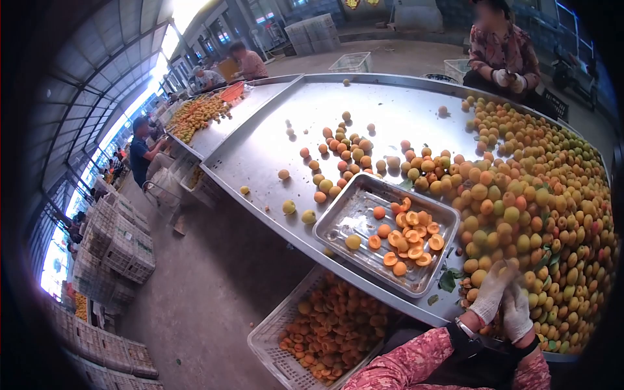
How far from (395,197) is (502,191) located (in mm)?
324

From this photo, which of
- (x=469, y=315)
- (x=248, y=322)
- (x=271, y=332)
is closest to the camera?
(x=469, y=315)

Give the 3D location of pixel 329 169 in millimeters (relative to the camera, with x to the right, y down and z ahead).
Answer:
(22, -75, 774)

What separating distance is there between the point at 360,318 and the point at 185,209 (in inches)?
71.49

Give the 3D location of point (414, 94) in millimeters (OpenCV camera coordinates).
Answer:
(459, -475, 852)

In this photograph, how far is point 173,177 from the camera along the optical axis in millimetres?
1597

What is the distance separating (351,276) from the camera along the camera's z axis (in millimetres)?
443

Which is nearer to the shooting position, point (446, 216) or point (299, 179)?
point (446, 216)

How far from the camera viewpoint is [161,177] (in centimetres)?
156.5

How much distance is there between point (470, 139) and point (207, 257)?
1664mm

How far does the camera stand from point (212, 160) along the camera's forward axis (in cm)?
108.0

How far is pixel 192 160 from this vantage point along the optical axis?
1.66 metres

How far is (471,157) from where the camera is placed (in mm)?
570

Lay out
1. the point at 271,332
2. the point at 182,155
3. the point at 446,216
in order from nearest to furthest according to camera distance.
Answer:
the point at 446,216 < the point at 271,332 < the point at 182,155

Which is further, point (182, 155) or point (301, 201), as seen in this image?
point (182, 155)

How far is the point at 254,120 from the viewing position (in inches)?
47.08

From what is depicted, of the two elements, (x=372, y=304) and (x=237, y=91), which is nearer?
(x=372, y=304)

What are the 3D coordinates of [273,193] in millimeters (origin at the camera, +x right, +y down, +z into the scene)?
(-196, 17, 767)

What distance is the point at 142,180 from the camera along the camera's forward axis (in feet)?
5.41

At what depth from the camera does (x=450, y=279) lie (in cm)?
38.7

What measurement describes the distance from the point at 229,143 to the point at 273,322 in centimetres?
100.8

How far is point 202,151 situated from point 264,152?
0.69 metres

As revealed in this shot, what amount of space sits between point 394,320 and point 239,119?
5.506ft
